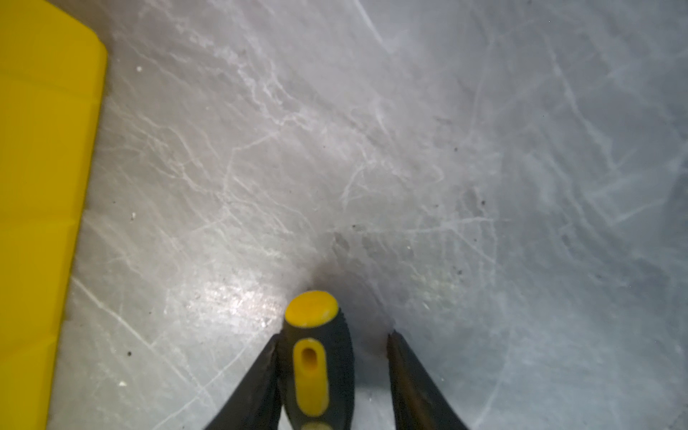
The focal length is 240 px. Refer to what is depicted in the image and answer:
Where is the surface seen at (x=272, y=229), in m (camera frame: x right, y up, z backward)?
(-0.025, -0.008, -0.094)

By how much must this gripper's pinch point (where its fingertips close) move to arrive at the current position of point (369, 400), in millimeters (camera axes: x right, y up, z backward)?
(15, -24, -5)

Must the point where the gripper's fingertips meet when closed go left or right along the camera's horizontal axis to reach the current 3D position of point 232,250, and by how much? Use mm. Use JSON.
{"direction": "left", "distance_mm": 40}

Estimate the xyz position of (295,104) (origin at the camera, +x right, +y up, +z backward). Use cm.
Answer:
(-1.5, 3.6, -8.8)

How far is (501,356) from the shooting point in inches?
3.75

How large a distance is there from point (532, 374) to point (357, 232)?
87 millimetres

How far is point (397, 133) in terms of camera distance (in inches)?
3.47

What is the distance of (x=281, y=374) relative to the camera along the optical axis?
0.08 metres

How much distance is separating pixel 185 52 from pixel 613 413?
20.9 centimetres

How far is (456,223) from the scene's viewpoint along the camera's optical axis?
91 millimetres

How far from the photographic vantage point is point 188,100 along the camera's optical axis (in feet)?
0.29

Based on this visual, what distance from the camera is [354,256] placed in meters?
0.09

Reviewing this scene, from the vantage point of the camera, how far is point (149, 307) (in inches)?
3.90

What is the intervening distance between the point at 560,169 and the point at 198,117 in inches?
5.25

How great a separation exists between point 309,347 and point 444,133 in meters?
0.08

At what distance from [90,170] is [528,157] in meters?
0.17

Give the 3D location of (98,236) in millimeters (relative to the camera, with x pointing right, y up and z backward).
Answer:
(-95, -11, -96)

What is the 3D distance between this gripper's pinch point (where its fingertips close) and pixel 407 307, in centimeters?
3.2

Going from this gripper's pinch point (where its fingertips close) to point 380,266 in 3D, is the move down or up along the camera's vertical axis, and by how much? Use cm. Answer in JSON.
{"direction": "up", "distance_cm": 2.9}

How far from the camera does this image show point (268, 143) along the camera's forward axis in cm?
9.0

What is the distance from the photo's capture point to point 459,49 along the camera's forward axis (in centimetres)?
8.4

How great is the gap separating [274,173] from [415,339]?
0.08 meters
